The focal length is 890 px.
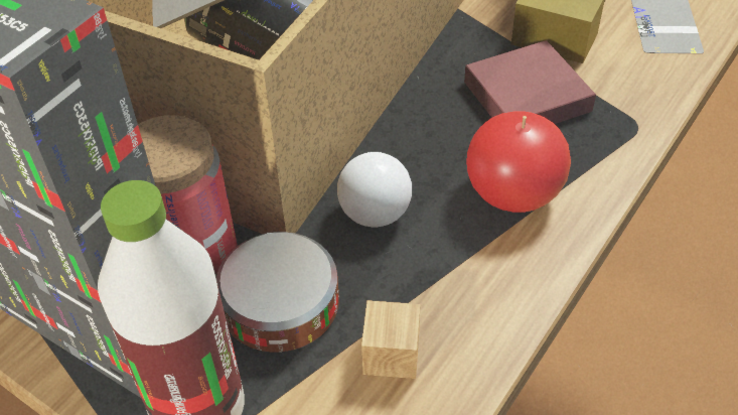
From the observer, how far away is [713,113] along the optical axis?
5.717ft

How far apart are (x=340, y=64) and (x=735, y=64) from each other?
4.668 ft

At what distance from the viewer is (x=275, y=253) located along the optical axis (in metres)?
0.63

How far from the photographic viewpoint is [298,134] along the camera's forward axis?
628 millimetres

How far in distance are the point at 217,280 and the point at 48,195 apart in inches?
7.37

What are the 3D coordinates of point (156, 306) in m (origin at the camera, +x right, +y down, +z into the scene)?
(-0.110, 0.052, 0.461)

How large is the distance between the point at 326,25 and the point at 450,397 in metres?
0.27

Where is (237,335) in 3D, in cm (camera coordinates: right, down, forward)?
(-9.1, 8.8, 61.2)

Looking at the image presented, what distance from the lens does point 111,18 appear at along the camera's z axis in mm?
590

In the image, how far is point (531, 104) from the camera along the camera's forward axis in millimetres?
745

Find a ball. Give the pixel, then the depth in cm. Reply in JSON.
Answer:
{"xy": [375, 189], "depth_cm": 64.6}

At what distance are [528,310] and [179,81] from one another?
291 millimetres

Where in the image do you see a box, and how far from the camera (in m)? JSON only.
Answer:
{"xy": [530, 84], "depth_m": 0.761}

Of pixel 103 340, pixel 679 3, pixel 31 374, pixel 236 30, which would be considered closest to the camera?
pixel 103 340

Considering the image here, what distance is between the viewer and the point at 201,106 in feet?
1.99

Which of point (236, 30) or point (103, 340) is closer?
point (103, 340)

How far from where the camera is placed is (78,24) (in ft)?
1.33

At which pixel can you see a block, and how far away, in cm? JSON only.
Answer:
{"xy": [558, 17], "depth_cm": 78.6}

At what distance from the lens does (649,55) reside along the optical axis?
816 millimetres

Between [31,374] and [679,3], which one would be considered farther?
[679,3]
